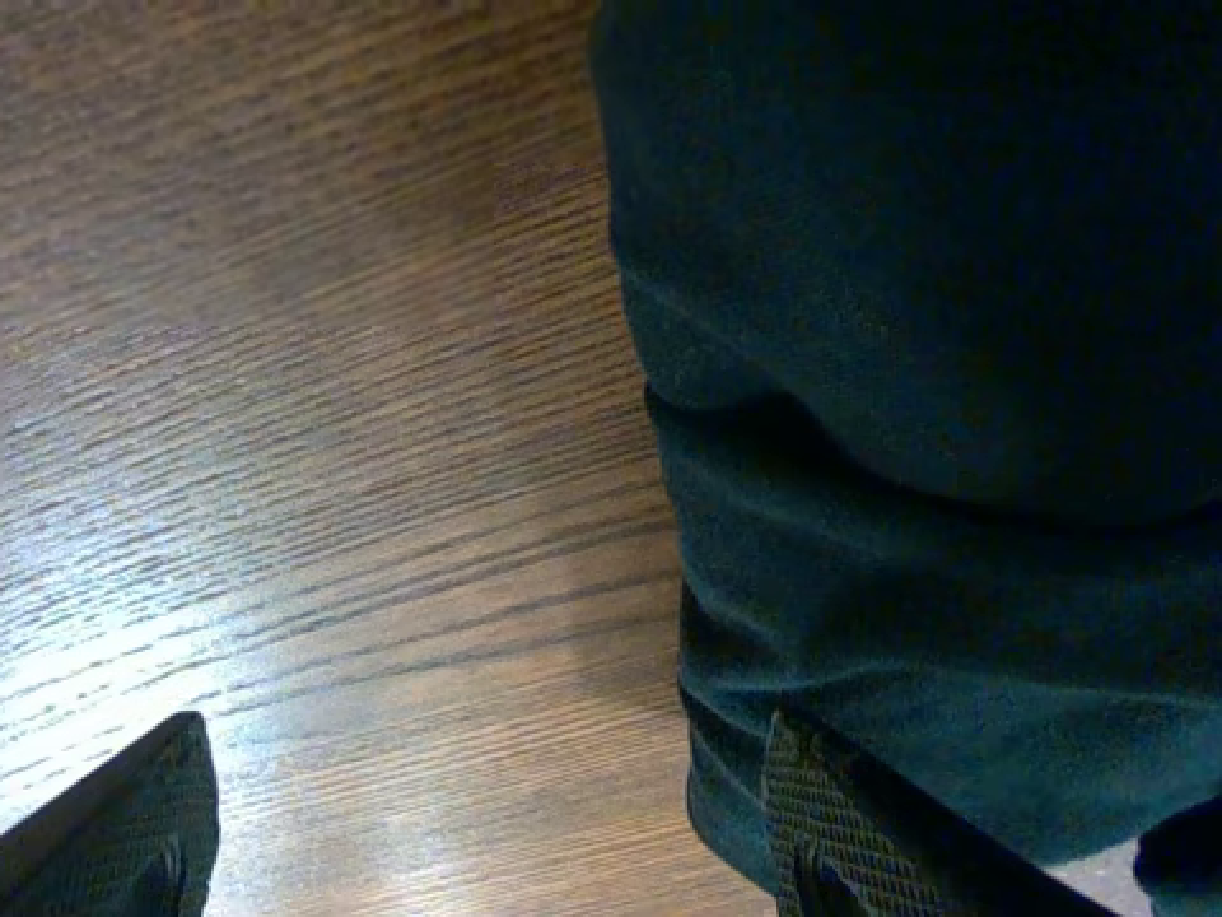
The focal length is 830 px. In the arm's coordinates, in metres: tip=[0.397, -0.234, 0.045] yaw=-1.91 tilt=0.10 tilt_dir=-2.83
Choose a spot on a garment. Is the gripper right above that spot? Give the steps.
Garment: pixel (961, 199)
Spot straight below the gripper: (474, 506)
Gap right in the picture ≈ 0.036 m
Gap up in the picture ≈ 0.063 m
Picture right, in the arm's axes = (cos(yaw), sin(yaw)) = (cos(-1.91), sin(-1.91)) = (-0.333, -0.943)
Picture up, in the arm's axes = (-sin(yaw), cos(yaw)) = (0.943, -0.333)
Move = gap right × picture right + gap up × picture up = 0.036 × (-0.333, -0.943) + 0.063 × (0.943, -0.333) = (0.047, -0.055) m
Goal = tip + move = (0.397, -0.234) + (0.047, -0.055) = (0.444, -0.289) m
Distance to move = √(0.047² + (-0.055)²) = 0.072 m
Lined up (within 0.02 m)? 0.072 ≥ 0.02, so no
